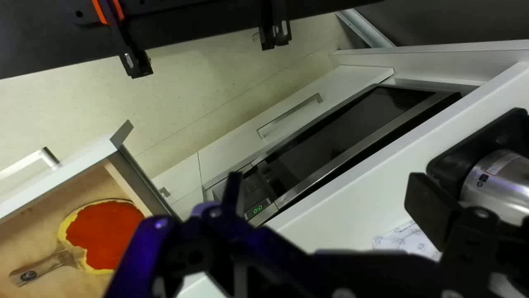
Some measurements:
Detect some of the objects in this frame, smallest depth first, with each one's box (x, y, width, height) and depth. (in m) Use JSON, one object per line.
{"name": "silver metal pot", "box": [461, 149, 68, 77], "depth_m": 0.498}
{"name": "white printed paper", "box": [373, 221, 68, 40], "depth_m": 0.527}
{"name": "white cabinet", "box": [179, 63, 350, 235], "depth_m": 0.528}
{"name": "white drawer", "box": [0, 121, 174, 177], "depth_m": 0.570}
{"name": "black microwave oven", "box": [237, 84, 224, 142], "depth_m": 0.738}
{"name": "white cabinet", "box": [153, 153, 50, 68], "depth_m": 0.998}
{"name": "white cabinet", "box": [198, 66, 195, 122], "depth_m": 1.022}

